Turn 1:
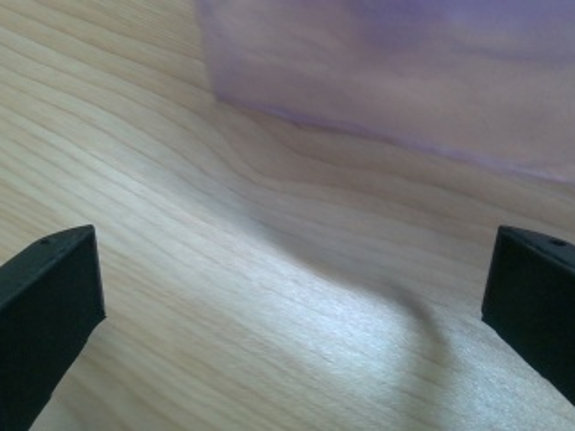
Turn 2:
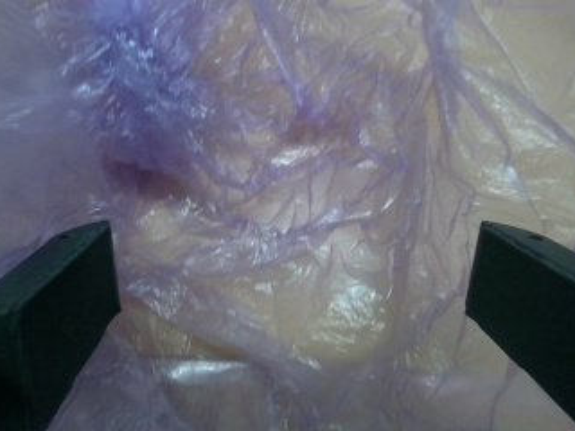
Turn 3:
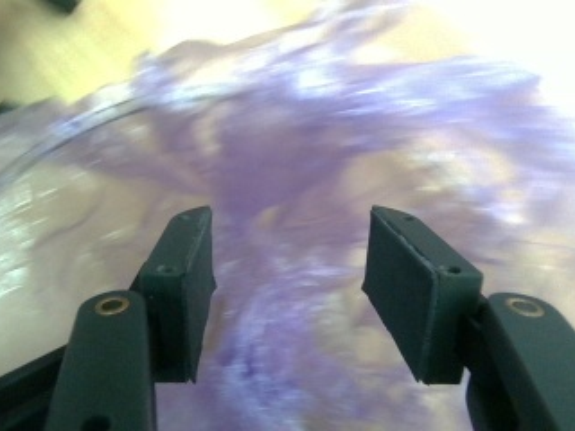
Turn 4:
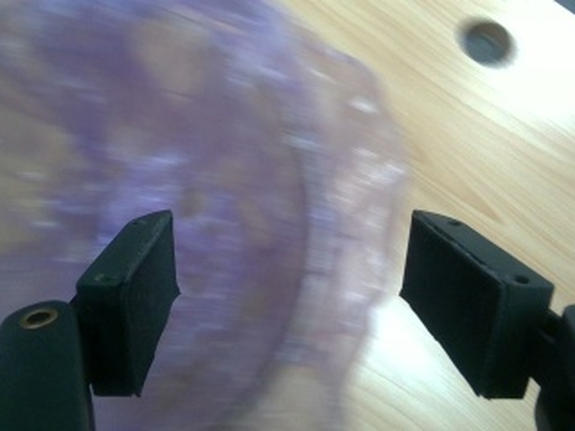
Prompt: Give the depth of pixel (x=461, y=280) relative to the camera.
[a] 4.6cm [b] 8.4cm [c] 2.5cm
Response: [b] 8.4cm

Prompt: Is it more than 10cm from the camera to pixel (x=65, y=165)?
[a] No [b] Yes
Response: [b] Yes

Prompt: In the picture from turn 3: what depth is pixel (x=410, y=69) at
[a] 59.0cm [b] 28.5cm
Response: [b] 28.5cm

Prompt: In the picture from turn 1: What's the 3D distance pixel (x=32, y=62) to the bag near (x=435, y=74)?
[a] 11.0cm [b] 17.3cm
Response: [b] 17.3cm

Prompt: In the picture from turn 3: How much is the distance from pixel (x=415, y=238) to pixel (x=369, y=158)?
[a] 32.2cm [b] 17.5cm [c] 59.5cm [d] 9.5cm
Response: [b] 17.5cm

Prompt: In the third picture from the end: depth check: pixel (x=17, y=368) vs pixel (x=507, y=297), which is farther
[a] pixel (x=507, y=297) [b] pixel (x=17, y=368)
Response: [a] pixel (x=507, y=297)

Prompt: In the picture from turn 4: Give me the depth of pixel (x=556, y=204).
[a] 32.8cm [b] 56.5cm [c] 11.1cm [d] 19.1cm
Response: [a] 32.8cm

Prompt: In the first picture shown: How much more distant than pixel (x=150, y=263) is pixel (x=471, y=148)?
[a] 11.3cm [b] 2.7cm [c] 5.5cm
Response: [b] 2.7cm

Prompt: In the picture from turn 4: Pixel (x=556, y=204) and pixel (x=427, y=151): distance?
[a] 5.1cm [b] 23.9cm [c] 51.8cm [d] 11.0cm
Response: [d] 11.0cm

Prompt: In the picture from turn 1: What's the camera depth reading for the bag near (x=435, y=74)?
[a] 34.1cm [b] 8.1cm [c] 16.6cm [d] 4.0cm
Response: [c] 16.6cm

